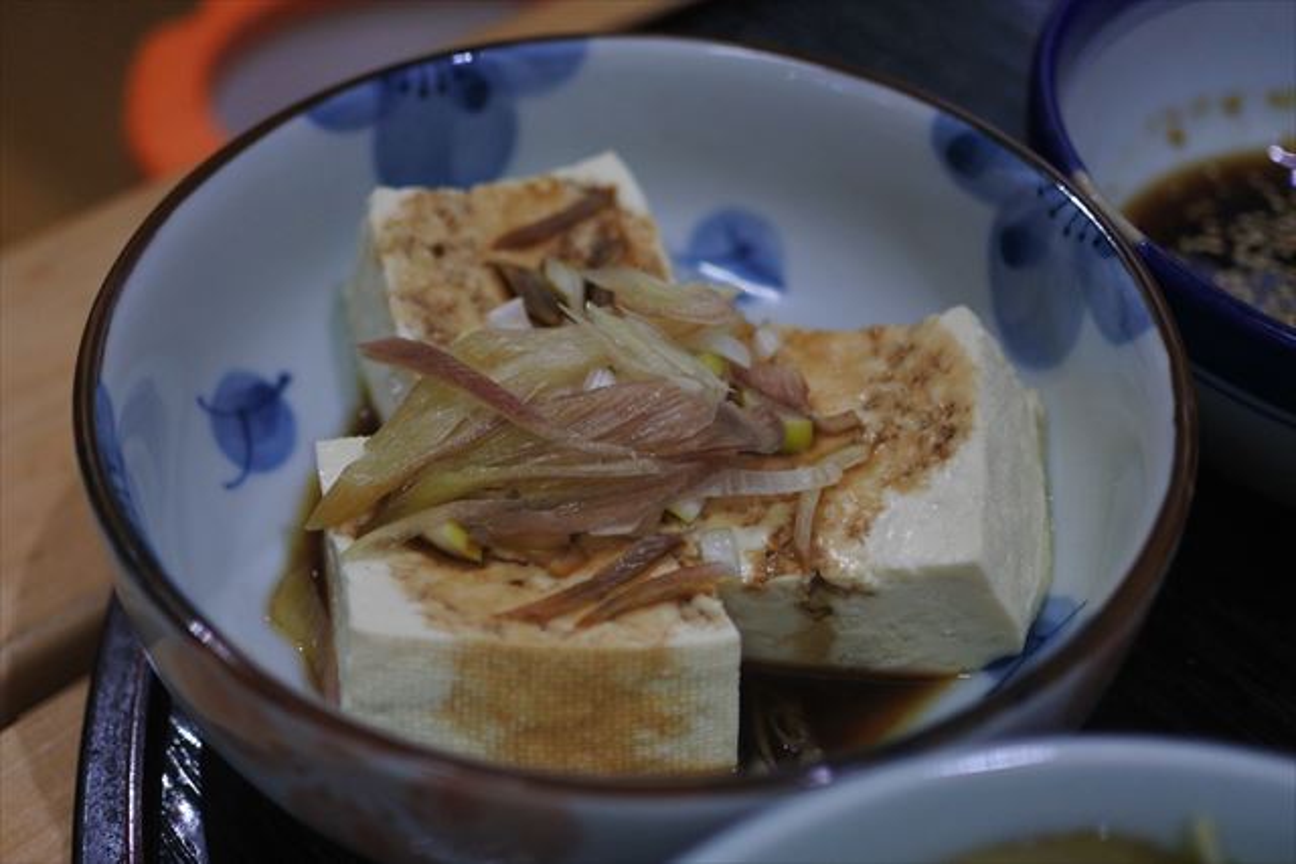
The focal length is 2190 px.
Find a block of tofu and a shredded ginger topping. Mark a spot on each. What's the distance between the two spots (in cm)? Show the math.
Block of tofu: pixel (527, 668), depth: about 25.8 cm
Shredded ginger topping: pixel (588, 440), depth: about 27.6 cm
Gap across the image: about 2.8 cm
Depth gap = 27.6 - 25.8 = 1.8 cm
Straight-line distance = sqrt(gap across the image^2 + depth gap^2) = sqrt(2.8^2 + 1.8^2) = 3.3 cm
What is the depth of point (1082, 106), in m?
0.342
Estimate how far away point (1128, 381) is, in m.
0.288
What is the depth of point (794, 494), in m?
0.284
